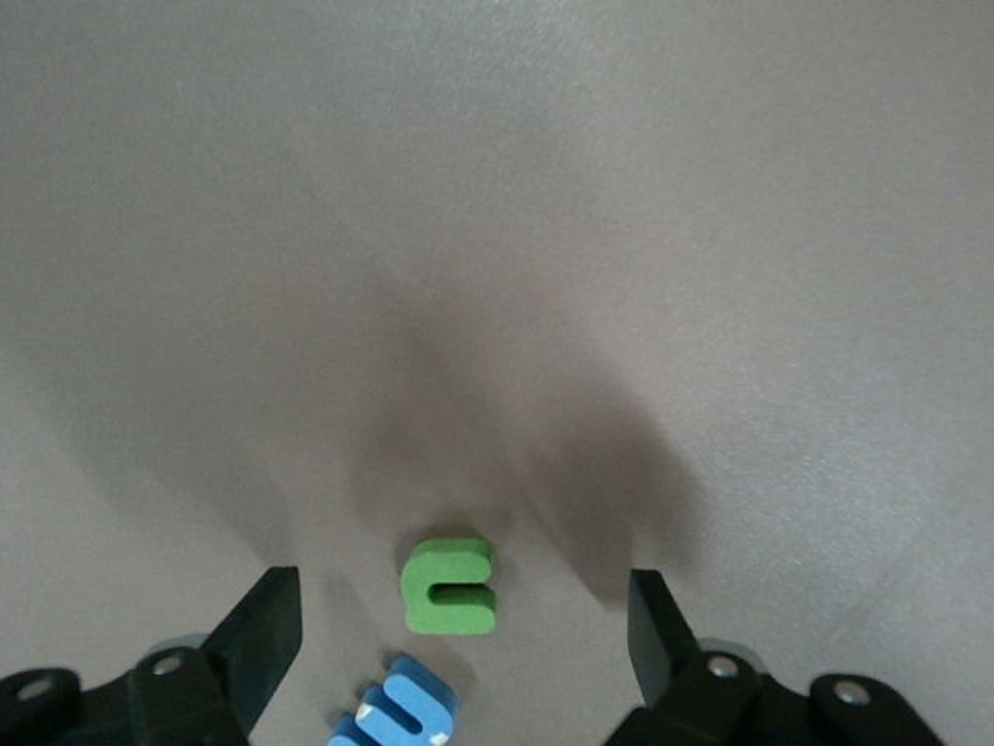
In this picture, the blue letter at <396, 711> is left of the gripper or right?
left

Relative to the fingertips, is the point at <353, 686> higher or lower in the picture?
lower

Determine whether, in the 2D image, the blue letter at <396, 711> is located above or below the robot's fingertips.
below

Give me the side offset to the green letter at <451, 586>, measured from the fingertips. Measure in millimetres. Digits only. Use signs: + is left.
+3

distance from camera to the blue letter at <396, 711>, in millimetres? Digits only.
166

